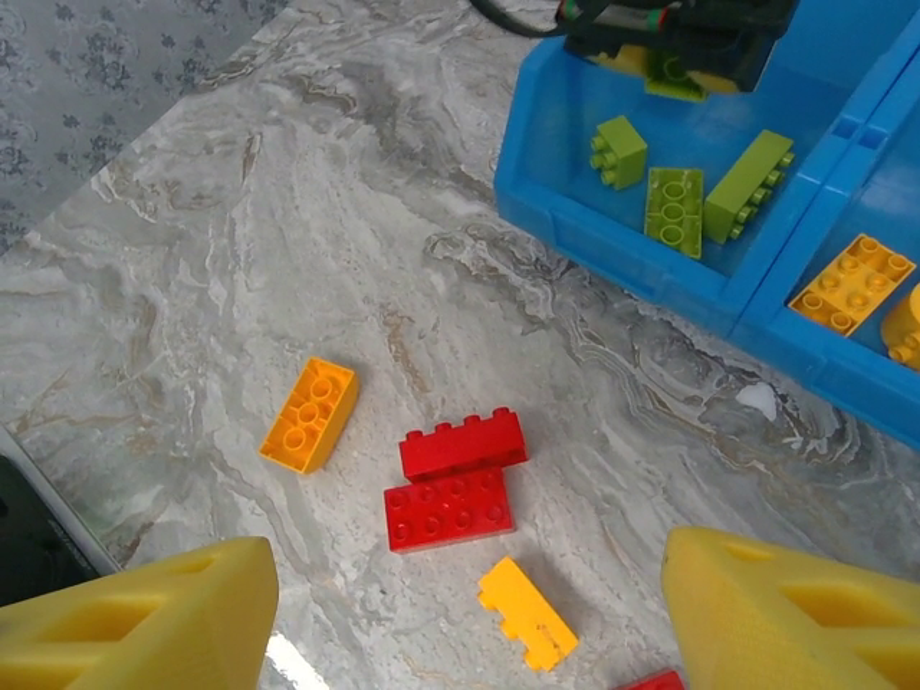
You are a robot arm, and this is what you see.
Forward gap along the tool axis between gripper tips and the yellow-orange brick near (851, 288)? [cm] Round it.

About 21cm.

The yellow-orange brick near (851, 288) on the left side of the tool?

No.

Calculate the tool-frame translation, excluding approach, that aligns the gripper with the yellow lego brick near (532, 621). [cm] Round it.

The sideways and vertical offset from the gripper's axis to the yellow lego brick near (532, 621) is 3cm to the right and 14cm down.

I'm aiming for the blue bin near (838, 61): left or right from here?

For the blue bin near (838, 61), it's right.

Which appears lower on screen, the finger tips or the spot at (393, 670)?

In the photo, the spot at (393, 670) appears lower than the finger tips.

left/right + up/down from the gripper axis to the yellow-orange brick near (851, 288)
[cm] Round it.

Aligning the claw with the yellow-orange brick near (851, 288) in the end effector's frame takes 21cm to the right and 3cm down.

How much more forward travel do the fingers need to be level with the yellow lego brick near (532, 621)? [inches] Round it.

The yellow lego brick near (532, 621) is 4in ahead.

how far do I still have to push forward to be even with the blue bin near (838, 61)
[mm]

Roughly 334mm.

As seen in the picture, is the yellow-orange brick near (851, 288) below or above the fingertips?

In the picture, the yellow-orange brick near (851, 288) is above the fingertips.

